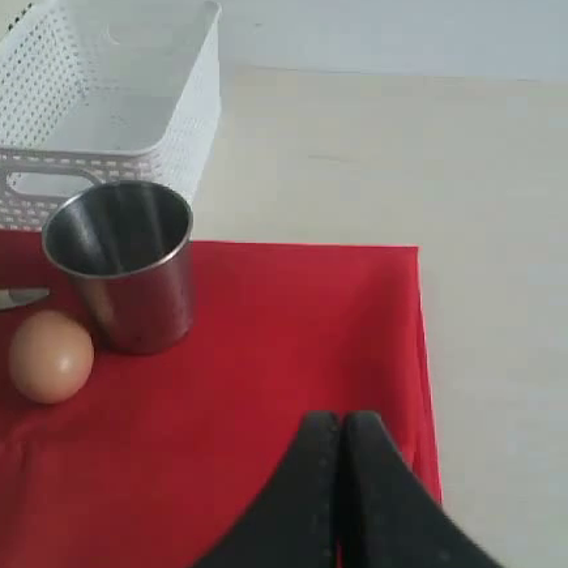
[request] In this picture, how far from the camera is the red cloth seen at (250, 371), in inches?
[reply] 14.7 inches.
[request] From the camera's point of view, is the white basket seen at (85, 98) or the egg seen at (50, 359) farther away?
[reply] The white basket is further away.
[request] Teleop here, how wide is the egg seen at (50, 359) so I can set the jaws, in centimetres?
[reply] It's about 4.5 centimetres across.
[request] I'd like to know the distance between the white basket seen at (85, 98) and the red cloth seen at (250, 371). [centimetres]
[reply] roughly 33.7 centimetres
